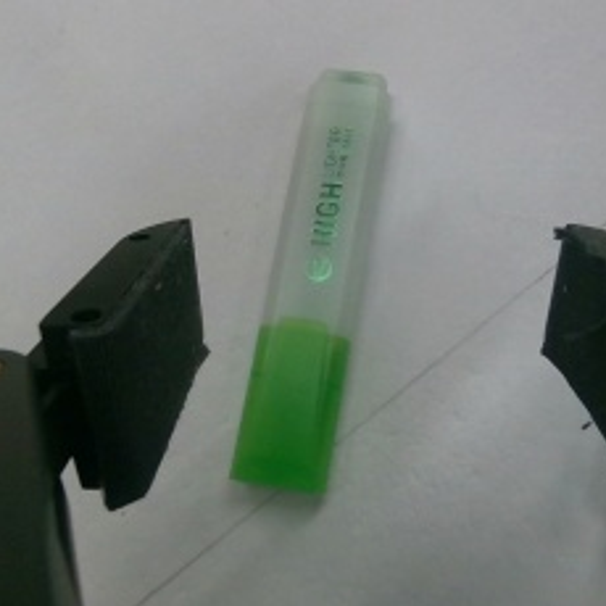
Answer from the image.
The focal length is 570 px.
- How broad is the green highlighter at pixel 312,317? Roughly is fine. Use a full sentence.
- The green highlighter at pixel 312,317 is approximately 23 millimeters in width.
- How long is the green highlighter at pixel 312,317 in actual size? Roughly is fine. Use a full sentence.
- End to end, the green highlighter at pixel 312,317 spans about 115 millimeters.
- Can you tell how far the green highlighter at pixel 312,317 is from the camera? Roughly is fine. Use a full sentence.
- In this image, the depth of the green highlighter at pixel 312,317 is roughly 144 millimeters.
